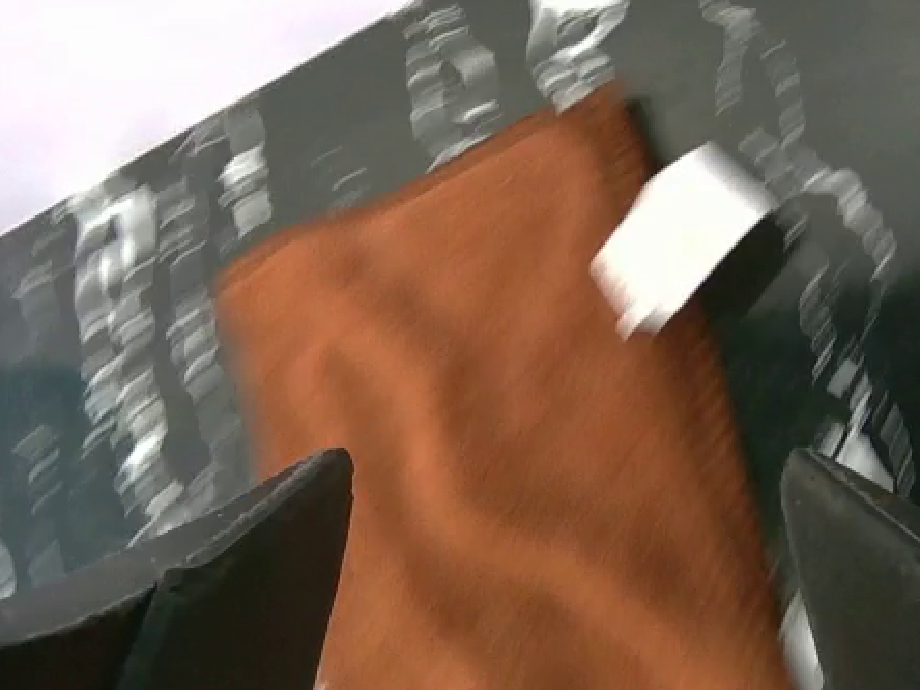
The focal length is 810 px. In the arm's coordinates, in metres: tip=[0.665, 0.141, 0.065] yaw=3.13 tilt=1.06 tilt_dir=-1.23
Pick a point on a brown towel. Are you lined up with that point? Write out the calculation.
Brown towel: at (506, 545)
Spot straight below the gripper: (663, 463)
Offset right in the picture ≈ -0.043 m
Offset up in the picture ≈ -0.020 m
Picture right, in the arm's axes = (cos(yaw), sin(yaw)) = (cos(3.13), sin(3.13)) = (-1.000, 0.012)
Picture up, in the arm's axes = (-sin(yaw), cos(yaw)) = (-0.012, -1.000)
Move = offset right × picture right + offset up × picture up = -0.043 × (-1.000, 0.012) + (-0.020) × (-0.012, -1.000) = (0.043, 0.019) m
New position = tip + move = (0.665, 0.141) + (0.043, 0.019) = (0.708, 0.160) m
Distance to move = √(0.043² + 0.019²) = 0.047 m
Lined up (within 0.02 m)? 0.047 ≥ 0.02, so no
